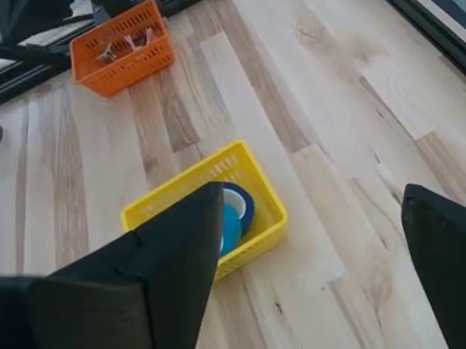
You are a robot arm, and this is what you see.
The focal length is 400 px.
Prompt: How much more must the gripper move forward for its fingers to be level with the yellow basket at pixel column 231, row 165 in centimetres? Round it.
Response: ~30 cm.

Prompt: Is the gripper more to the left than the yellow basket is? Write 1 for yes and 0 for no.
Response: 0

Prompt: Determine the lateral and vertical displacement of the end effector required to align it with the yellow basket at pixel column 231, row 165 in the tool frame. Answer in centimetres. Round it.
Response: Left: 6 cm, down: 13 cm.

